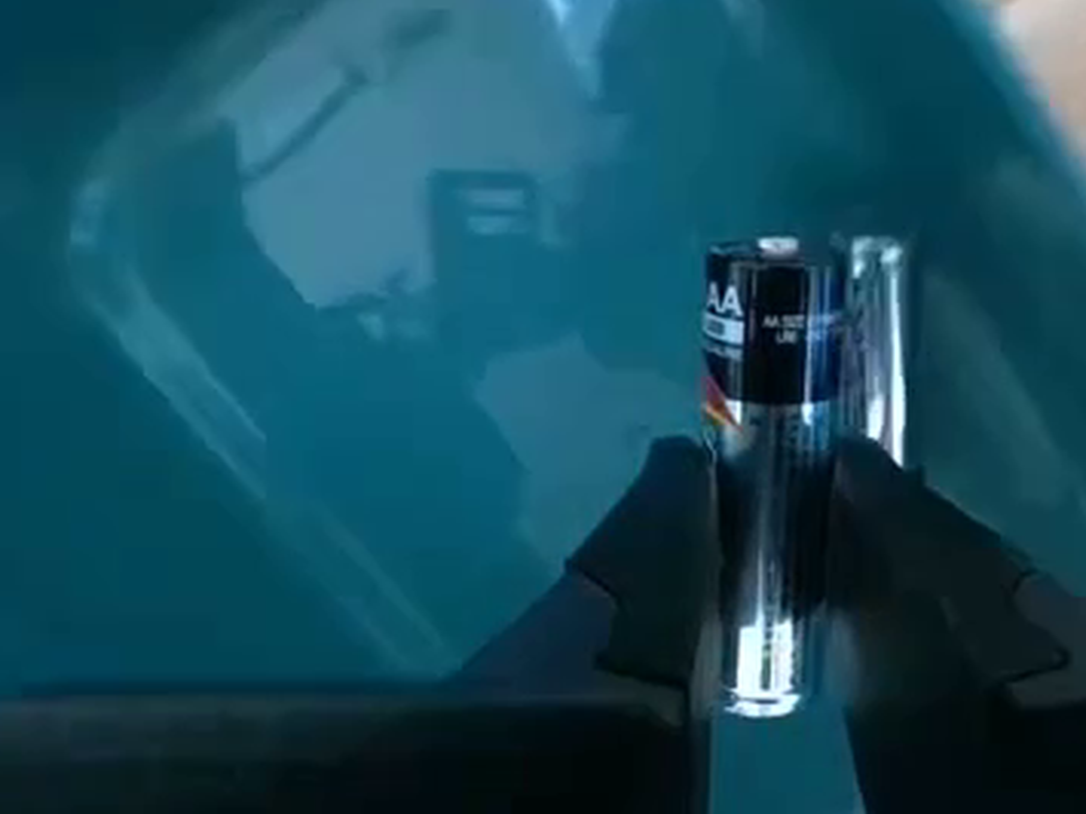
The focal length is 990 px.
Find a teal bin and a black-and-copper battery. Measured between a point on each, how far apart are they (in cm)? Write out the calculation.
Teal bin: at (206, 218), depth ≈ 15.9 cm
Black-and-copper battery: at (775, 280), depth ≈ 9.5 cm
Offset in the image plane ≈ 8.6 cm
Depth offset = 15.9 − 9.5 = 6.4 cm
Straight-line distance = √(offset in the image plane² + depth offset²) = √(8.6² + 6.4²) = 10.7 cm
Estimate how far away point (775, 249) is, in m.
0.100
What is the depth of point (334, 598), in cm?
17.6
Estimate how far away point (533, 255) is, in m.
0.160
